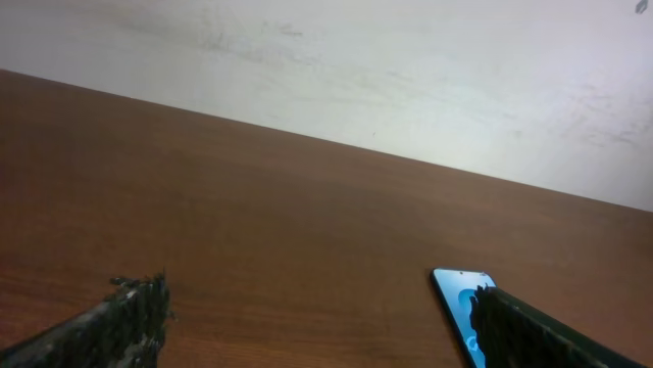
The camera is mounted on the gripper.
forward gap from fingertips along the tool axis to the phone (mm)	206
left/right shift for the phone (mm; positive means left)	-141
